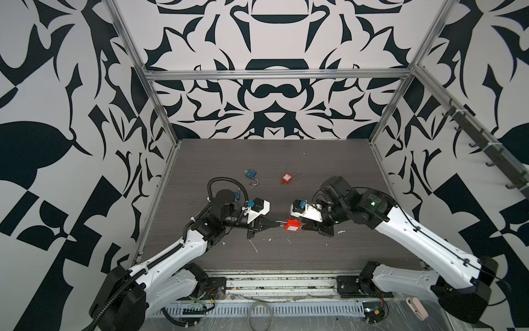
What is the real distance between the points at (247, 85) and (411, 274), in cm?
94.7
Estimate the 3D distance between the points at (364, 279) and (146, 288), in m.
0.621
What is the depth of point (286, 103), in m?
1.104
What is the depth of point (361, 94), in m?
1.071
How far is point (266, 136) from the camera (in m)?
1.276
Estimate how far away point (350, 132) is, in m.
1.253
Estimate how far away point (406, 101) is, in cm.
101.7
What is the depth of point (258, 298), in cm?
74.2
